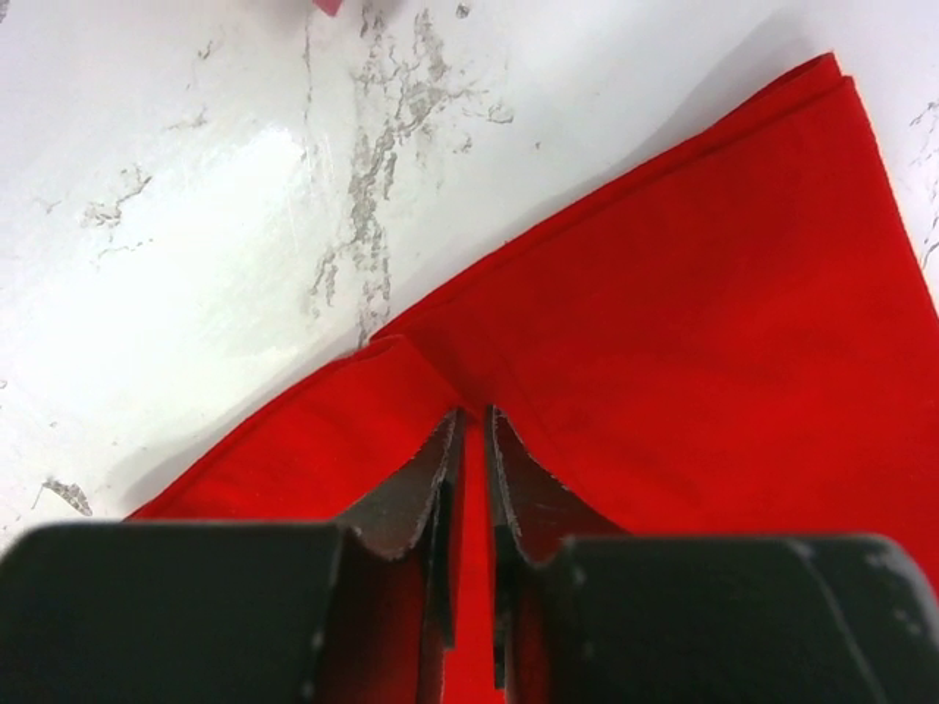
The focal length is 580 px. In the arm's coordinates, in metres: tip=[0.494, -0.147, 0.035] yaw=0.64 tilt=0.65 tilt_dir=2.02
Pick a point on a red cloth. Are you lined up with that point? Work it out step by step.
Red cloth: at (706, 343)
Spot straight below the gripper: (465, 408)
Offset right in the picture ≈ 0.071 m
Offset up in the picture ≈ 0.016 m
Picture right, in the arm's axes = (cos(yaw), sin(yaw)) = (cos(0.64), sin(0.64)) = (0.802, 0.597)
Picture up, in the arm's axes = (-sin(yaw), cos(yaw)) = (-0.597, 0.802)
Move = offset right × picture right + offset up × picture up = 0.071 × (0.802, 0.597) + 0.016 × (-0.597, 0.802) = (0.047, 0.055) m
Goal = tip + move = (0.494, -0.147) + (0.047, 0.055) = (0.541, -0.092) m
Length of the move = √(0.047² + 0.055²) = 0.072 m
Lined up (within 0.02 m)? 0.072 ≥ 0.02, so no
